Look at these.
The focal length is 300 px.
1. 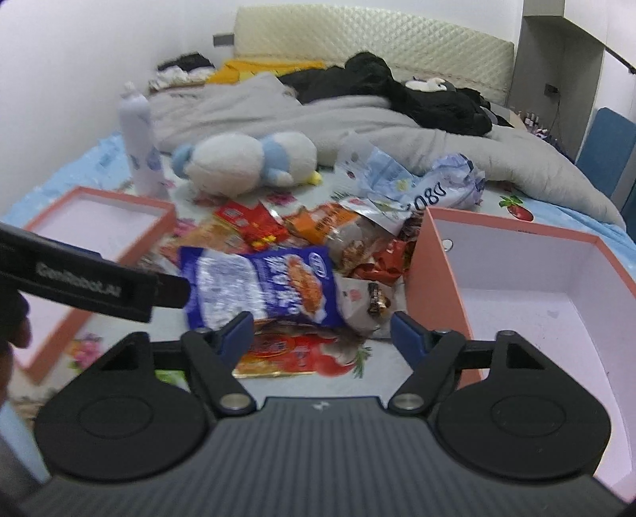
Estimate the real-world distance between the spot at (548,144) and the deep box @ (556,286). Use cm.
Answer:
84.2 centimeters
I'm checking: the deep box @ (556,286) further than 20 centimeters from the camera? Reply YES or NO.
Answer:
YES
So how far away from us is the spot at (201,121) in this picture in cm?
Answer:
68.7 centimeters
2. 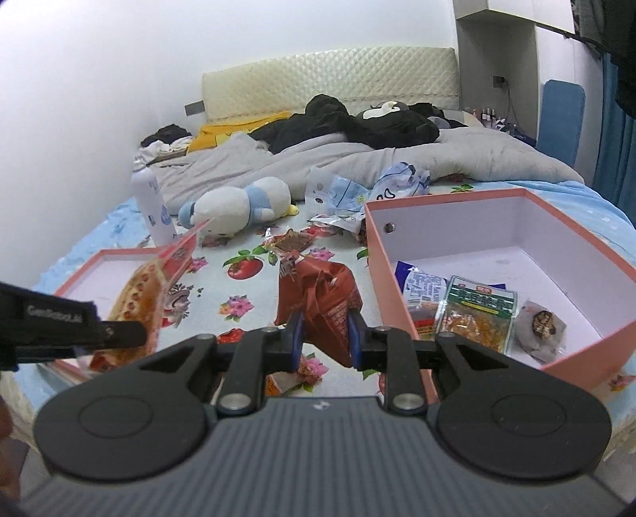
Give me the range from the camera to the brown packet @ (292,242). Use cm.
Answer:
58.6 centimeters
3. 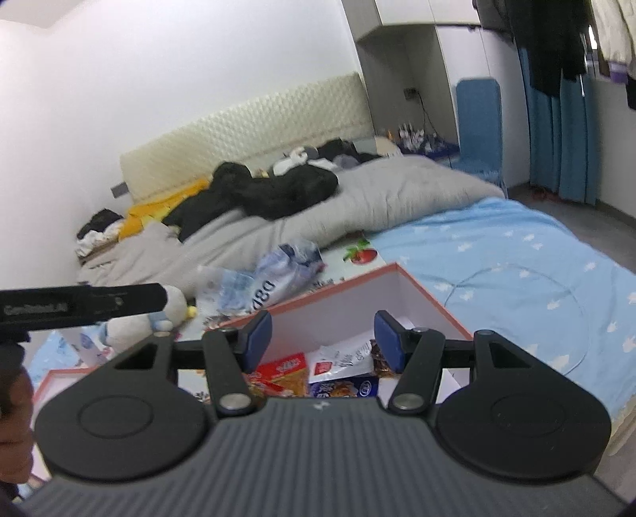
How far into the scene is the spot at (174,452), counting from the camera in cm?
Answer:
3.7 centimeters
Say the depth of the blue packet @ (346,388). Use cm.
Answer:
40.0 centimeters
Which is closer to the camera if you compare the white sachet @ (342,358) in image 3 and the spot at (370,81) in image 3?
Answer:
The white sachet @ (342,358) in image 3
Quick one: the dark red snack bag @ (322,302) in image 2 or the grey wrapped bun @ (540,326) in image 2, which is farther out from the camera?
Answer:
The grey wrapped bun
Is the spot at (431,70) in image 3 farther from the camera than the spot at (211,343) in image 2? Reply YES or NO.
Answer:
YES
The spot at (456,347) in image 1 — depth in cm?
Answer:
7.9 centimeters
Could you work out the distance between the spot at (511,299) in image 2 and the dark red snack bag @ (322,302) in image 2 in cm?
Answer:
32.0 centimeters
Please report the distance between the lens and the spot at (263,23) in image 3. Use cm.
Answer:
160.9 centimeters
